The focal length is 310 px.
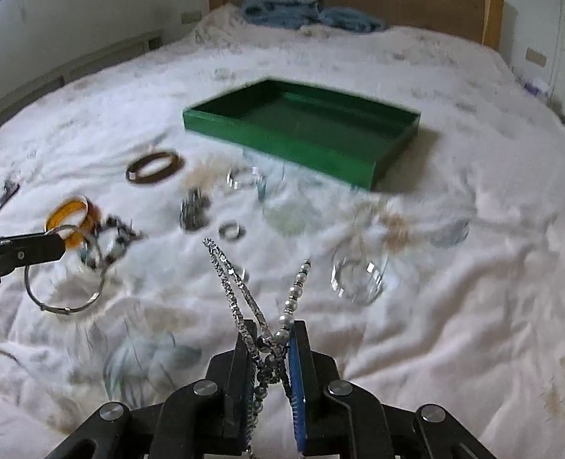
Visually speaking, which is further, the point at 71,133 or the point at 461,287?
the point at 71,133

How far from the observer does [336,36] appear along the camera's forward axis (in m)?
1.269

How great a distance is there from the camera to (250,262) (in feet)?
0.812

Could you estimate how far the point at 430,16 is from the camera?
51.38 inches

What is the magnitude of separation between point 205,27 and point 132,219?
1.573 m

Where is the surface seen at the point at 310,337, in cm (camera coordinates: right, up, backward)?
(1.9, -7.3, -19.7)

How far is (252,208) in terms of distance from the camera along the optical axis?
0.299m

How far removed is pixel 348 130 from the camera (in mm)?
434

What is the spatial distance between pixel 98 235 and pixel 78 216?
0.060 metres

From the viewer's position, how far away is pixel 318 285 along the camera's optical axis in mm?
230

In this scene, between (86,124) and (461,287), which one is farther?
(86,124)

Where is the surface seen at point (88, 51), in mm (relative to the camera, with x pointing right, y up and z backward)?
(-1128, 1088, -1314)

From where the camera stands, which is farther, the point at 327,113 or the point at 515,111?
the point at 515,111

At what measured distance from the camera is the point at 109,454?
0.139 ft

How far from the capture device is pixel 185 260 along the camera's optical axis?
0.251m

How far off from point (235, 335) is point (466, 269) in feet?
0.651

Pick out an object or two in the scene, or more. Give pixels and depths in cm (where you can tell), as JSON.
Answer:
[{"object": "thin silver bangle", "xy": [65, 281]}, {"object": "bed", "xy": [300, 130], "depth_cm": 43.1}, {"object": "twisted silver bangle", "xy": [359, 276]}]

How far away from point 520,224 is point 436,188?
0.114 meters
